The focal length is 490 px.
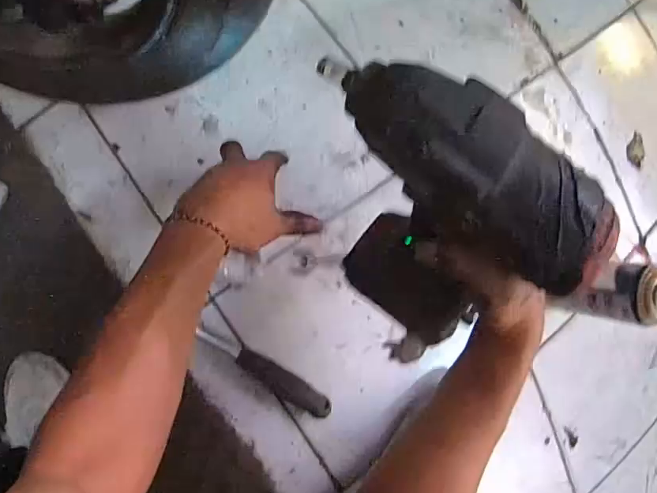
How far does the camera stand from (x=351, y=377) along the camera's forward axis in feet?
1.830

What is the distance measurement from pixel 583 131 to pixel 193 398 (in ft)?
2.210

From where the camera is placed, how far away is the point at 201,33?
0.340 meters

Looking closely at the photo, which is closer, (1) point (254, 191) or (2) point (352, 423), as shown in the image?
(1) point (254, 191)

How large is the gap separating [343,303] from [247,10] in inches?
13.43

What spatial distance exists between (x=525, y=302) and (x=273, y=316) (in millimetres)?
311

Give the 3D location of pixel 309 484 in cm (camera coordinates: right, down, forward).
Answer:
(-1.1, 28.9, 55.1)

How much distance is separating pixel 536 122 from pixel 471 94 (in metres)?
0.476

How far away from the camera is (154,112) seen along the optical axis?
0.520 metres

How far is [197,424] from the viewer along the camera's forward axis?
52.1 cm

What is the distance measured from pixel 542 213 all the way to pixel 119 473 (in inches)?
11.54

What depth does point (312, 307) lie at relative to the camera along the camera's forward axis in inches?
21.64

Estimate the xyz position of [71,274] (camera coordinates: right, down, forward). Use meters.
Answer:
(-0.283, 0.029, 0.487)

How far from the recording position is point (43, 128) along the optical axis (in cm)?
49.0

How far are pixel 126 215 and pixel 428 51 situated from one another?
0.431 metres

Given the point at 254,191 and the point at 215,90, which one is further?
the point at 215,90

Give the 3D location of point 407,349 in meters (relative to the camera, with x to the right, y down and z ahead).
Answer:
(0.099, 0.120, 0.574)

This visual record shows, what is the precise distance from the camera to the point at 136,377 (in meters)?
0.294

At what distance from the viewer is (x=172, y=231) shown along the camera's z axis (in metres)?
0.356

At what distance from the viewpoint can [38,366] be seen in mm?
453
